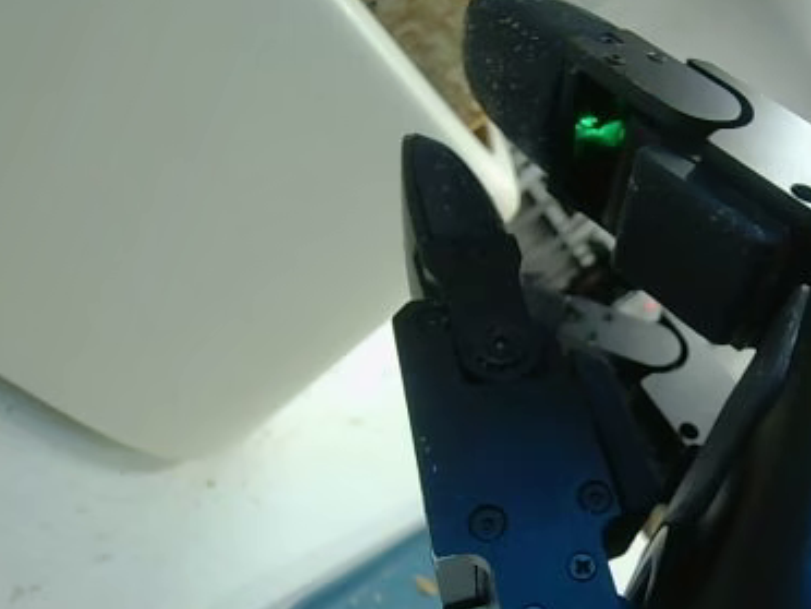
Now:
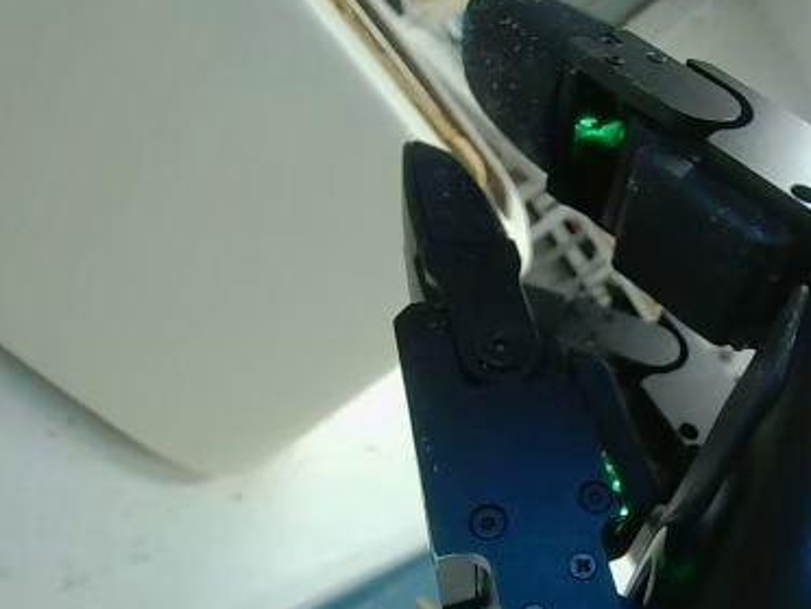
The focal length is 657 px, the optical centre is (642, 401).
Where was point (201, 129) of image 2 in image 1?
[123, 55]
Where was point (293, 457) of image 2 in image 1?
[269, 435]
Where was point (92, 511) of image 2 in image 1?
[41, 509]
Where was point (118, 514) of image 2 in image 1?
[72, 509]
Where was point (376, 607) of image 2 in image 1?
[371, 592]
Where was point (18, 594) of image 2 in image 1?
out of view
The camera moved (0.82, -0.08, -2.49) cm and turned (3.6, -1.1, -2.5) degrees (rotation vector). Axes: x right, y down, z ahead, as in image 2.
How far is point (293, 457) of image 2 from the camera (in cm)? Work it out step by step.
Same point in image 1: (269, 435)
Lens distortion: small
Without the rotation = (269, 435) rotated by (-3.6, 1.1, 2.5) degrees = (282, 460)
Parallax in x = 282 - 293 = -11 px
Pixels from centre = 282 - 642 = -360 px
Depth = (focal length * move right - pixels from centre * move ahead) / parallax = (657 * 0.82 - (-360) * (-2.49)) / (-11) = (538.74 - 896.4) / (-11) = -357.66 / (-11) = 32.5 cm
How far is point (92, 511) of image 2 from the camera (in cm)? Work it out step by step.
Same point in image 1: (41, 509)
Lens distortion: too large to triangulate
Depth by eye: about 21.7 cm
